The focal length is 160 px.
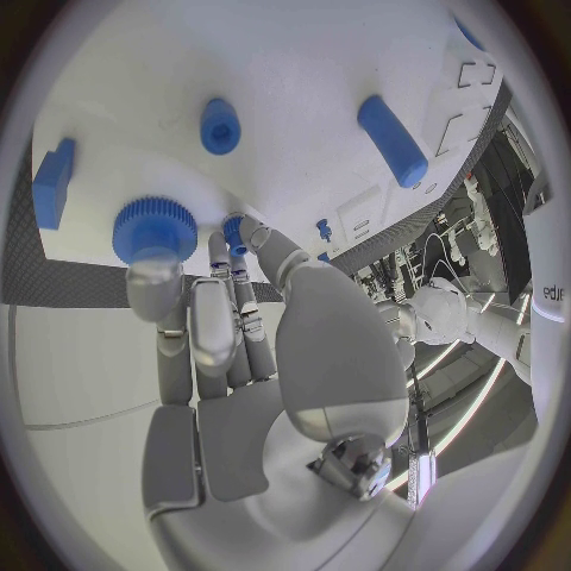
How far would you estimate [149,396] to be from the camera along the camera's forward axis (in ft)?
1.99

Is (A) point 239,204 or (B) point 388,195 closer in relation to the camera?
(A) point 239,204

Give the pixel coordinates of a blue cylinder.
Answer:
(394, 142)

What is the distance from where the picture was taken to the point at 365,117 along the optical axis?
0.06 metres

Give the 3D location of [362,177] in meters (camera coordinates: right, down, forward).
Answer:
(0.072, -0.075, 0.118)

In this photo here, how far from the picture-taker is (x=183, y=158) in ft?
0.20

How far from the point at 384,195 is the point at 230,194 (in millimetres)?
164

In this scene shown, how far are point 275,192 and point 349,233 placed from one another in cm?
14.5

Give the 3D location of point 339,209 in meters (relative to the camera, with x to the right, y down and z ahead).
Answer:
(0.063, -0.063, 0.154)

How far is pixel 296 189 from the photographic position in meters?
0.11

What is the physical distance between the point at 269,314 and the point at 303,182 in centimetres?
119.3

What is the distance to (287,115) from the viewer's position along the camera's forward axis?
0.200ft

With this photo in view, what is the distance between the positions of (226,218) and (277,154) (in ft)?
0.18

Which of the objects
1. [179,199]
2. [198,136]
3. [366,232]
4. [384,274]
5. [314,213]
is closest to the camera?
[198,136]

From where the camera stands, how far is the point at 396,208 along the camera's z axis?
0.605 ft

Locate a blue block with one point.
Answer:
[54, 182]

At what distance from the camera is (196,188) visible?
0.08 m

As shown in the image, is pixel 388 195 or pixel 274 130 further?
pixel 388 195

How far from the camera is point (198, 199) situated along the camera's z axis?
8.7 centimetres

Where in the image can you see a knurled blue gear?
(155, 227)
